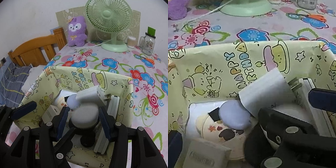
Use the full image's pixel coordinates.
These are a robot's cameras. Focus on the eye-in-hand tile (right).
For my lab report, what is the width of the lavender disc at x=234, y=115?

Somewhere near 0.041 m.

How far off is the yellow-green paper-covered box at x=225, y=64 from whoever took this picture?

Depth: 0.186 m.

